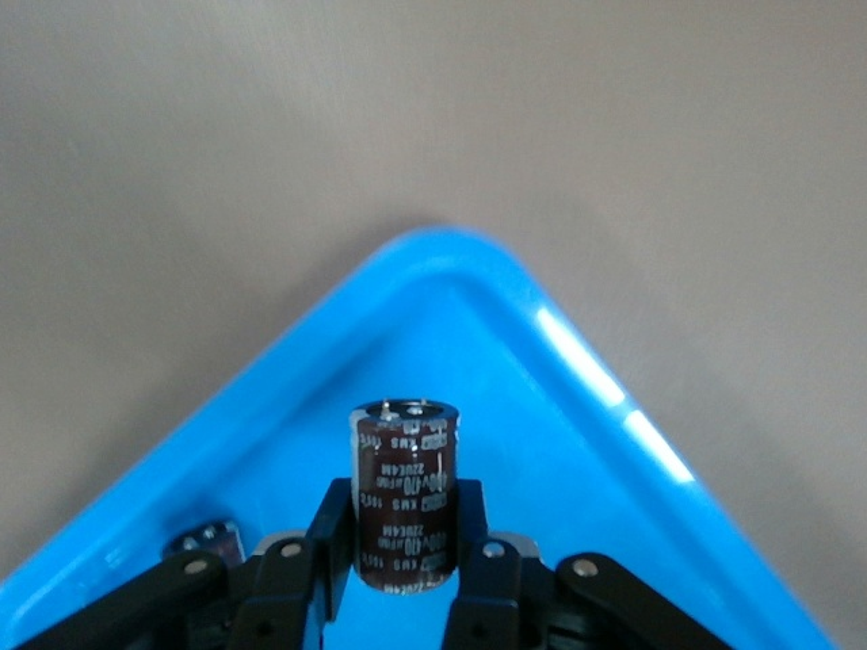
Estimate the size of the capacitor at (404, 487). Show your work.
Physical span ≈ 5.1 cm
Endpoints: (404, 400), (404, 593)
Span in pixels = 593 − 400 = 193 px
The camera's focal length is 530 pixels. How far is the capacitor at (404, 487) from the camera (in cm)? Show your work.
Depth = focal length × physical span ÷ span in pixels = 530 × 5.1 ÷ 193 = 14.0 cm
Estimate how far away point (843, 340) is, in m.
0.23
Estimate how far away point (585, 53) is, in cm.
20.6
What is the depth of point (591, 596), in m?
0.10
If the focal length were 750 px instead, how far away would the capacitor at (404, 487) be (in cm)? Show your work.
Depth = focal length × physical span ÷ span in pixels = 750 × 5.1 ÷ 193 = 19.8 cm
